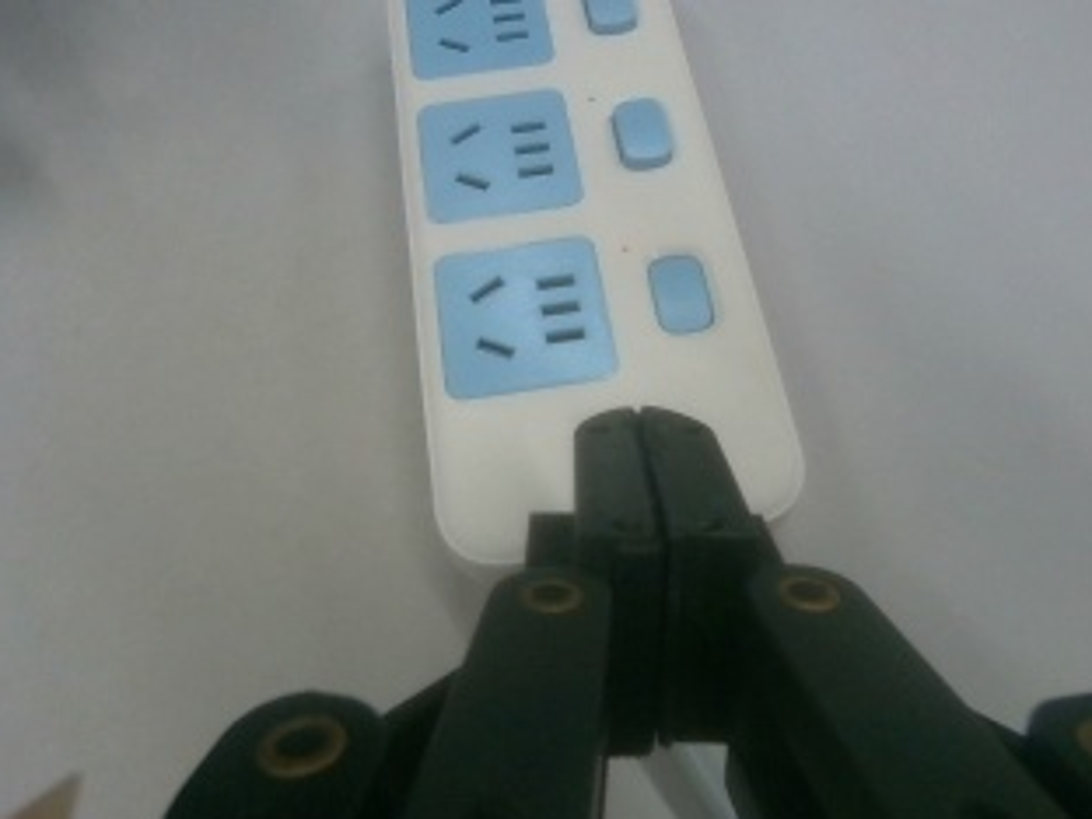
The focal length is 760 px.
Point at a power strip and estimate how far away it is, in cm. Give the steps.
Pixel: (530, 264)
Opposite edges: (414, 288), (741, 252)
Apparent size = sqrt((741 - 414)**2 + (288 - 252)**2) = 329 px
Actual size ~ 7.0 cm
Depth = focal length * actual size / apparent size = 760 * 7.0 / 329 = 16.2 cm
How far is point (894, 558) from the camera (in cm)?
16.6
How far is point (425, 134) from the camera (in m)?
0.174
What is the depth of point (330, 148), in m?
0.208
